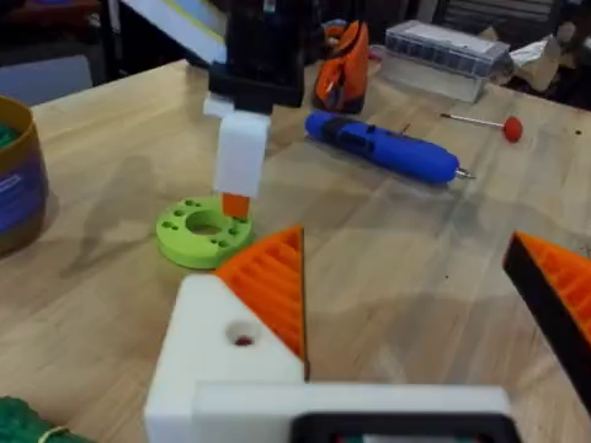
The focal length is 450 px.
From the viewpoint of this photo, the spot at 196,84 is 73 centimetres away.
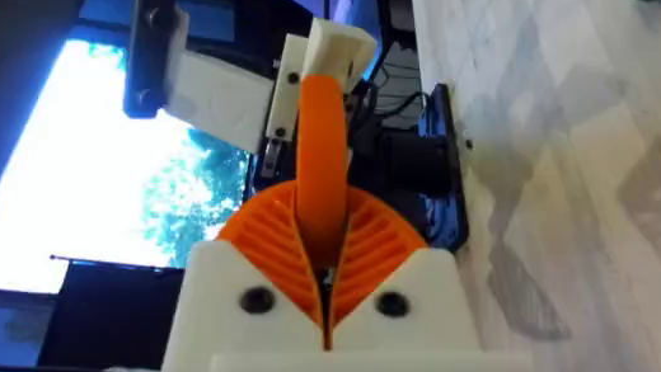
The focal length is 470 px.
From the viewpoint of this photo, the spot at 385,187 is 48 centimetres away.
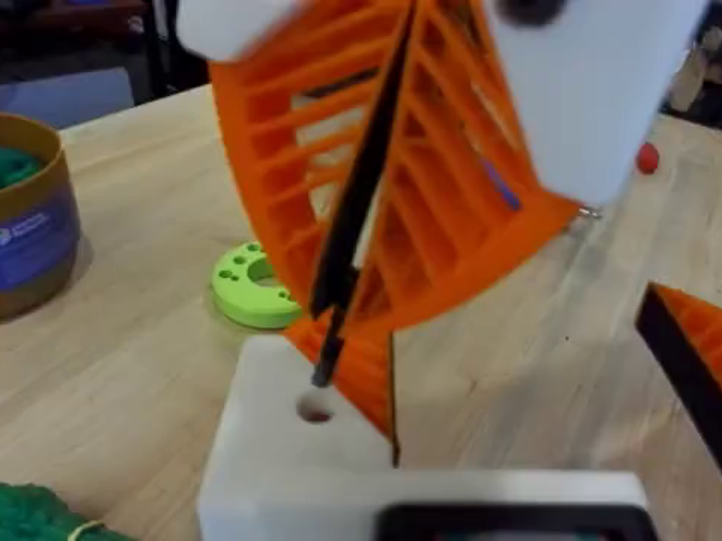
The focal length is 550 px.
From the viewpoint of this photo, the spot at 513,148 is 11 centimetres away.
